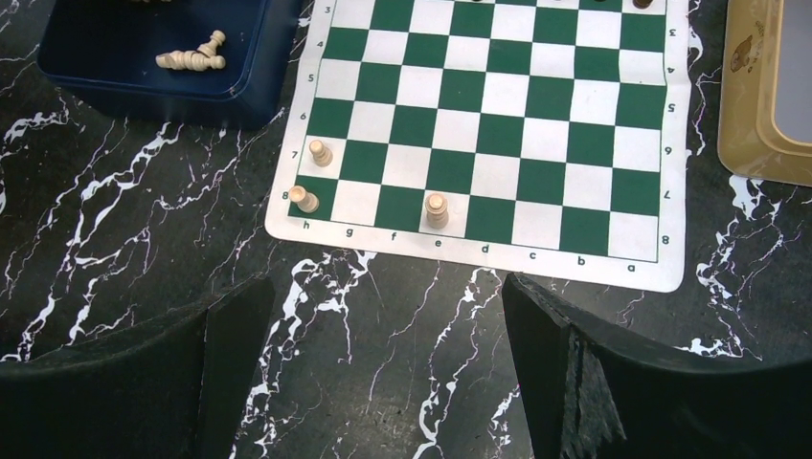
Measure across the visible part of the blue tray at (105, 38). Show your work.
True size ≈ 20.0 cm
Edge pixels: (37, 64), (286, 64)
Apparent size = 286 − 37 = 249 px
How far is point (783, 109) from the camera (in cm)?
32.7
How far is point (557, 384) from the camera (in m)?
0.098
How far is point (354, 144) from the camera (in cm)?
35.7
